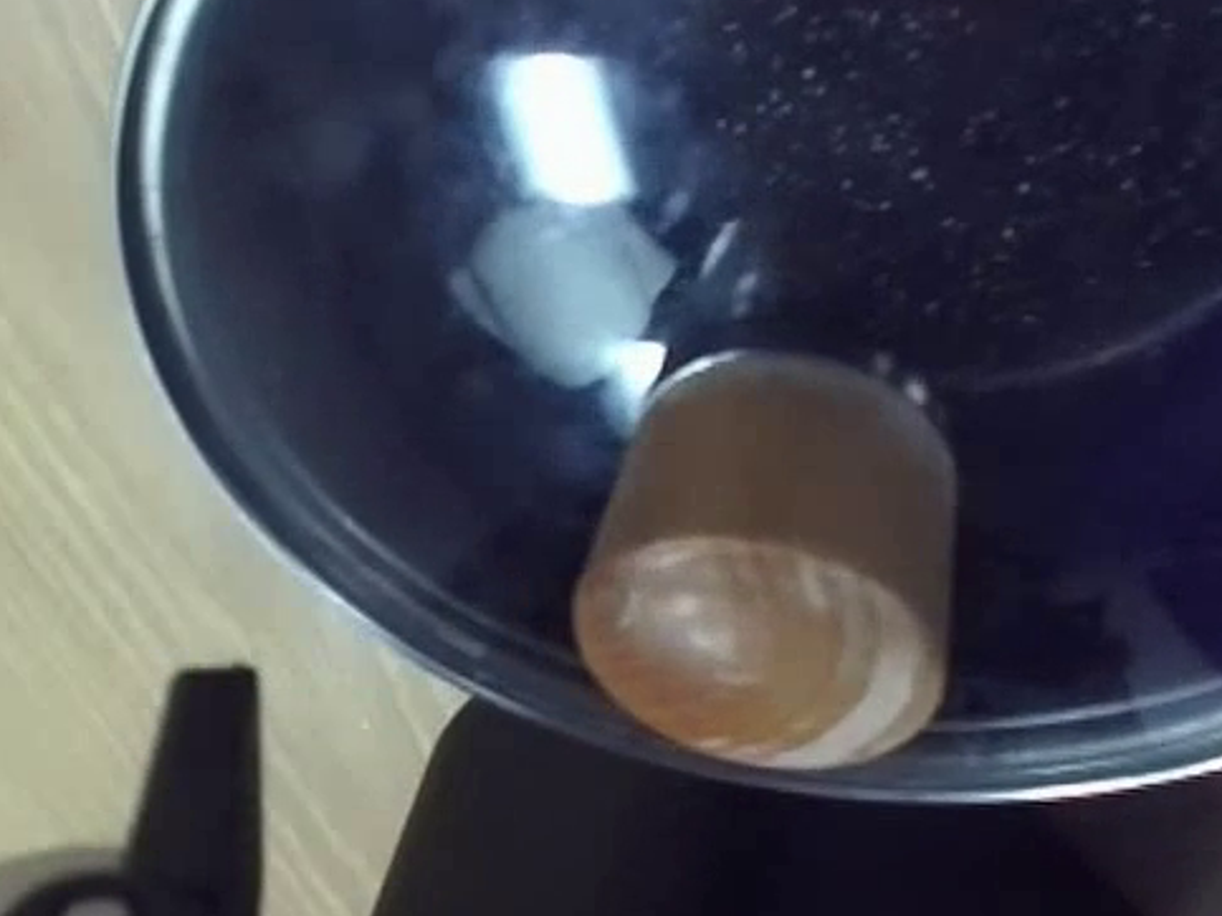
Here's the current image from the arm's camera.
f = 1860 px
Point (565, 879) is 7.8 cm above the table.
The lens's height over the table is 25.4 cm.
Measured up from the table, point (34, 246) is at 0.0 cm.
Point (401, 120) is 8.7 cm above the table.
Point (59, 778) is 0.0 cm above the table.
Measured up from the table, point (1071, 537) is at 8.6 cm.
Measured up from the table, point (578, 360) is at 9.0 cm.
